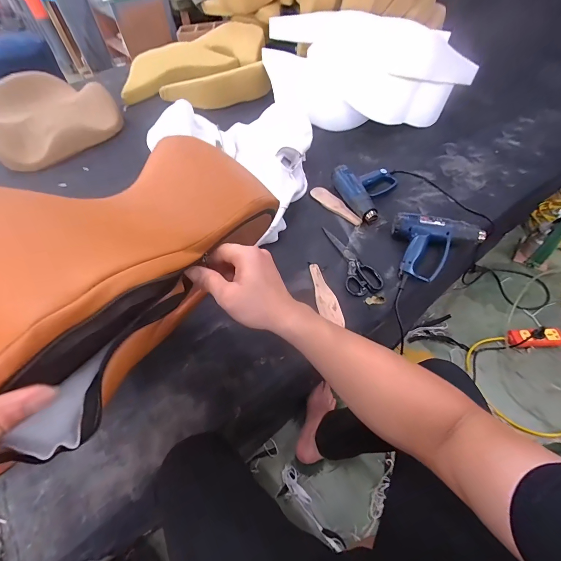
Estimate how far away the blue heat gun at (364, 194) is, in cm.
100.6
